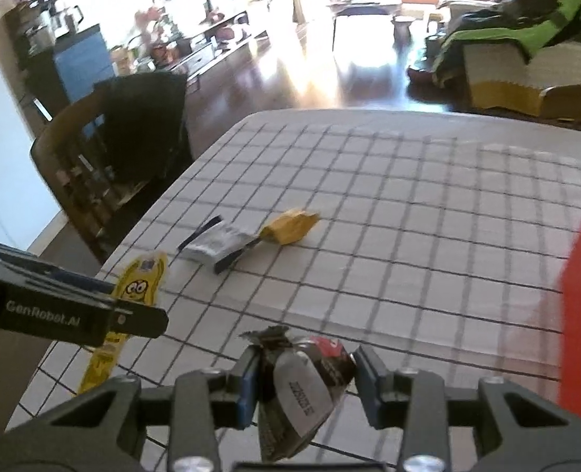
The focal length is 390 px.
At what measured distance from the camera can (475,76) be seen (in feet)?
5.550

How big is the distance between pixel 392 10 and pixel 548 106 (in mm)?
2867

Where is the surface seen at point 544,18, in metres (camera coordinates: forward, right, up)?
(1.361, 1.175, 1.067)

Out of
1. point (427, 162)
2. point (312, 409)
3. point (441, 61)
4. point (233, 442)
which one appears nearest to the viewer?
point (312, 409)

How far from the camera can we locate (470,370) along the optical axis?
0.277 meters

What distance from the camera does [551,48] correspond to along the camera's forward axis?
1379mm

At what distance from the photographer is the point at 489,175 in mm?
452

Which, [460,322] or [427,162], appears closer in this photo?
[460,322]

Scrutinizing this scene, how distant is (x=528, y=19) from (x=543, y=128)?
1435mm

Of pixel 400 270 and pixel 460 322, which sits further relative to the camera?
pixel 400 270

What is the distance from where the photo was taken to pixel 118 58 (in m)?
2.261

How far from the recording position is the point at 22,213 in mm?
1696

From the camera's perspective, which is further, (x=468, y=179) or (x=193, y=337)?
(x=468, y=179)

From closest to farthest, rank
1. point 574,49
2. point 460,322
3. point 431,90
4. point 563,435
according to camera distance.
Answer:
point 563,435
point 460,322
point 574,49
point 431,90

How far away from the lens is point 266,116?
26.67 inches

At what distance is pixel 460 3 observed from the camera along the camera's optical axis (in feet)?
6.830

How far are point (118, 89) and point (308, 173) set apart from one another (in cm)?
82.9

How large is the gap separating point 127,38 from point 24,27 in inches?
41.18

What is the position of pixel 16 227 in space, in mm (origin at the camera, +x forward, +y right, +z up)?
(1664, -1411, 68)

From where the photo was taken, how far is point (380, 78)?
9.097 ft

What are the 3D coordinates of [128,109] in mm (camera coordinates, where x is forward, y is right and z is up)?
(1069, -486, 383)

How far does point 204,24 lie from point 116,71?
1380 mm

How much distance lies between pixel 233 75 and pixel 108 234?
8.808 feet
